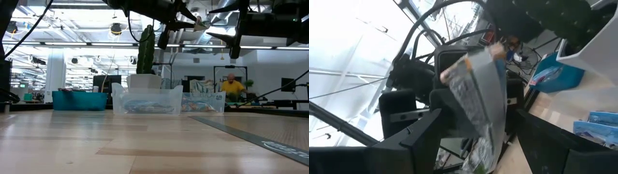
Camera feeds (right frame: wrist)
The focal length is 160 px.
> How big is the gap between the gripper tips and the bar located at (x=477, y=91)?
0.7 inches.
